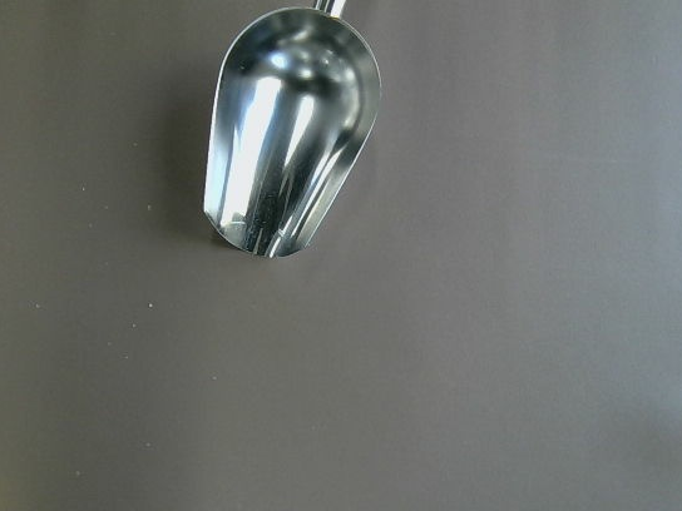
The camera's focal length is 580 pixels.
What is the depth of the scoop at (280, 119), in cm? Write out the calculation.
True size ≈ 9.7 cm
Edge pixels: (212, 110), (370, 132)
Size in the image = sqrt((370 - 212)^2 + (132 - 110)^2) = 160 px
Distance = focal length * true size / size in the image = 580 * 9.7 / 160 = 35.2 cm
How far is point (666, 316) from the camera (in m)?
0.385
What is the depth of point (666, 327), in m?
0.384
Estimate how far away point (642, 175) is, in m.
0.393
